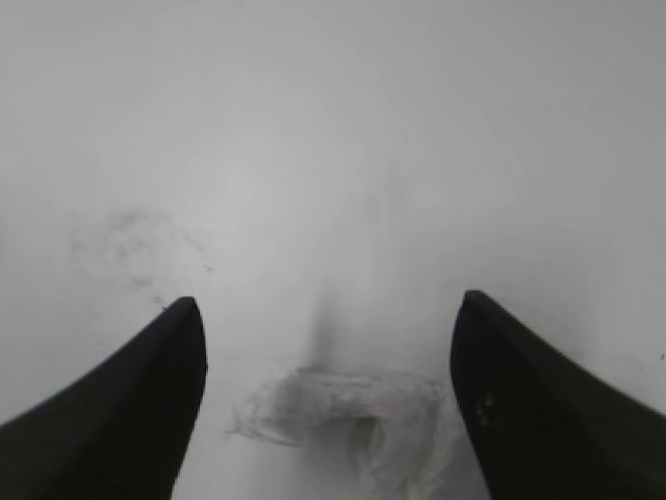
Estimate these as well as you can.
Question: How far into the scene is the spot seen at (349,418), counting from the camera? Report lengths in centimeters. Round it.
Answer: 20 cm

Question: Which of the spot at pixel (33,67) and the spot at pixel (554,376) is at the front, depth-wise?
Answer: The spot at pixel (554,376)

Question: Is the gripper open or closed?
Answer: The gripper is open.

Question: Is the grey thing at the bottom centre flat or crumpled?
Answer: It looks crumpled.

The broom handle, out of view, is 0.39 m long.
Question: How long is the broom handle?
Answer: 0.39 m

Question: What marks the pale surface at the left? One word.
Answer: Smudges

